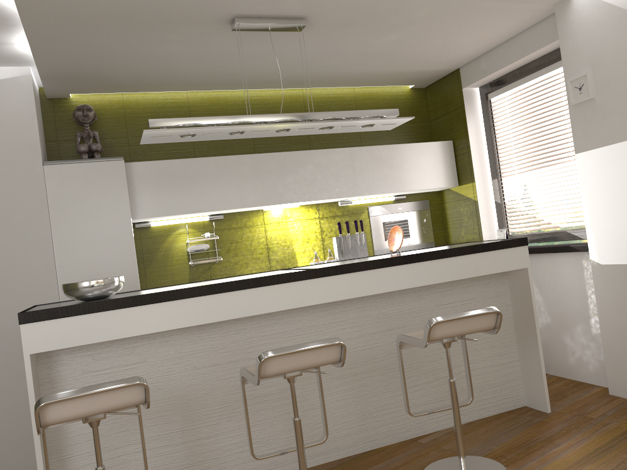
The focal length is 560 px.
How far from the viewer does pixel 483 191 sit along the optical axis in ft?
16.5

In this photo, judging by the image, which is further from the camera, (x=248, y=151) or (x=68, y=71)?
(x=248, y=151)

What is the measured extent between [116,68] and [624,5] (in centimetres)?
328

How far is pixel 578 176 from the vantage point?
3.79m

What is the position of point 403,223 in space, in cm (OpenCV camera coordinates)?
(86, -11, 535)

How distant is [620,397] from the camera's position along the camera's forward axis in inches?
145

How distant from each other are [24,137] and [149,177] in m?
0.87

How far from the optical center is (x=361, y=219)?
521 cm

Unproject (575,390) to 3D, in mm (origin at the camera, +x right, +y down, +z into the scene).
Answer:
(1857, 1100, 3949)

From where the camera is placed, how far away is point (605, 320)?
373cm

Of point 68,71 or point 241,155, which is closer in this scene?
point 68,71

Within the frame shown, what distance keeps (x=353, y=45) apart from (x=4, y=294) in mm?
2968

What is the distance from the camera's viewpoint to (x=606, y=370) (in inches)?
148

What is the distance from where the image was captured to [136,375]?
115 inches

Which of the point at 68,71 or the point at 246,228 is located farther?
the point at 246,228

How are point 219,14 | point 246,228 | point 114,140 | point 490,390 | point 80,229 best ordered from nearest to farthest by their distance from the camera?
point 219,14 → point 490,390 → point 80,229 → point 114,140 → point 246,228

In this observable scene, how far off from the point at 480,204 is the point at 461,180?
0.32 metres

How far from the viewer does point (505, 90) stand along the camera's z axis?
15.6 feet

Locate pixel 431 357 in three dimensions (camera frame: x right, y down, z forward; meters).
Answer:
(0.75, 0.78, 3.53)

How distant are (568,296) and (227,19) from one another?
3087 mm

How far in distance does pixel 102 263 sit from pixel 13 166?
879 mm

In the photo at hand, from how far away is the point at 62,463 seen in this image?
2.77 metres

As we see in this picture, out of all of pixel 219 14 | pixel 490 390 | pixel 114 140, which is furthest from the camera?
pixel 114 140
